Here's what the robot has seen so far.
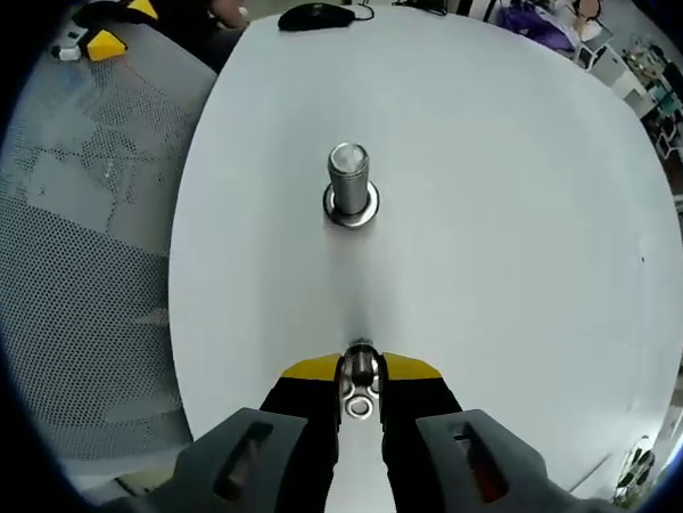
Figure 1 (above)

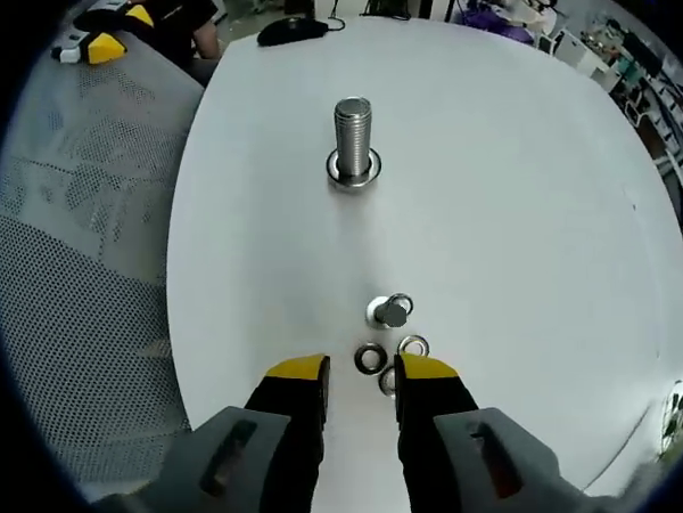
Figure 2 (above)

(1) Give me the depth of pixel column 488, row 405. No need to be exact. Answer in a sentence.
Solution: The camera is separated from pixel column 488, row 405 by 119 mm.
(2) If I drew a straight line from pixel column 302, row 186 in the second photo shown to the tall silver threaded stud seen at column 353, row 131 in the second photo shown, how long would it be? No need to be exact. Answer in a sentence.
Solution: The distance from pixel column 302, row 186 in the second photo shown to the tall silver threaded stud seen at column 353, row 131 in the second photo shown is 68 mm.
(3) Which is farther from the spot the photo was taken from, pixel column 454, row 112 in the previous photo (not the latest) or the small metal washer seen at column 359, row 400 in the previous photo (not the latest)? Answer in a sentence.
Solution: For pixel column 454, row 112 in the previous photo (not the latest) versus the small metal washer seen at column 359, row 400 in the previous photo (not the latest), the deeper object is pixel column 454, row 112 in the previous photo (not the latest).
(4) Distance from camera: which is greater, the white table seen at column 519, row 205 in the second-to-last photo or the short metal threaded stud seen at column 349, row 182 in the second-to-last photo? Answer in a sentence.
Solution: Comparing the white table seen at column 519, row 205 in the second-to-last photo with the short metal threaded stud seen at column 349, row 182 in the second-to-last photo, the object at greater depth is the white table.
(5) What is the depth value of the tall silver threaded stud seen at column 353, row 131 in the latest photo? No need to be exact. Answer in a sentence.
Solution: The tall silver threaded stud seen at column 353, row 131 in the latest photo has a depth from the camera of 116 mm.
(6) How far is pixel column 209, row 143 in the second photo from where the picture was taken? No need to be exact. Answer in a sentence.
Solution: Pixel column 209, row 143 in the second photo appears at a camera distance of 196 mm.
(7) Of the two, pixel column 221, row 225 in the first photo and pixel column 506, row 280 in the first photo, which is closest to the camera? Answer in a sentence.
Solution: Of pixel column 221, row 225 in the first photo and pixel column 506, row 280 in the first photo, the one in front from the camera's view is pixel column 506, row 280 in the first photo.
